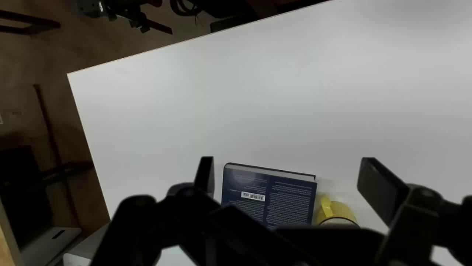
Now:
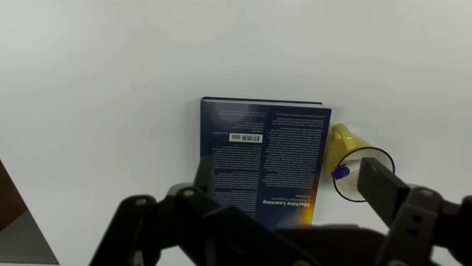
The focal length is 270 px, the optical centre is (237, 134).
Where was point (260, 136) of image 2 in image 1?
[263, 196]
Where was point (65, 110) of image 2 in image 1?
[141, 162]
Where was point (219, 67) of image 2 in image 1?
[239, 143]
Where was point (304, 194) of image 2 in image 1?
hidden
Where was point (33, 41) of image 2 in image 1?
[130, 119]
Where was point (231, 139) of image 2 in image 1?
[242, 195]
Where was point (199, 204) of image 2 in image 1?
on the gripper
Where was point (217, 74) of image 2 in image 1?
[237, 148]
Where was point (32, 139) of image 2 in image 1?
[120, 178]
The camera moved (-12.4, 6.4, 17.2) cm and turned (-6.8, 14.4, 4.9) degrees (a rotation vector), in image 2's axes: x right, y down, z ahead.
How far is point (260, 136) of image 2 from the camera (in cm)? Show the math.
Match in image 1: (263, 196)
Lens distortion: small
Corrected for the turn = (263, 196) rotated by (6.8, -14.4, -4.9) degrees = (199, 164)
Disparity in x = 199 - 260 = -61 px
Pixels from centre = 199 - 237 = -38 px
Depth = (focal length * move right - pixels from centre * move ahead) / disparity = (270 * (-12.4) - (-38) * 17.2) / (-61) = (-3348 - (-653.6)) / (-61) = -2694.4 / (-61) = 44.2 cm
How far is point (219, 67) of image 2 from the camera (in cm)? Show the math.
Match in image 1: (239, 143)
Lens distortion: small
Corrected for the turn = (239, 143) rotated by (6.8, -14.4, -4.9) degrees = (169, 113)
Disparity in x = 169 - 219 = -50 px
Pixels from centre = 169 - 237 = -68 px
Depth = (focal length * move right - pixels from centre * move ahead) / disparity = (270 * (-12.4) - (-68) * 17.2) / (-50) = (-3348 - (-1169.6)) / (-50) = -2178.4 / (-50) = 43.6 cm
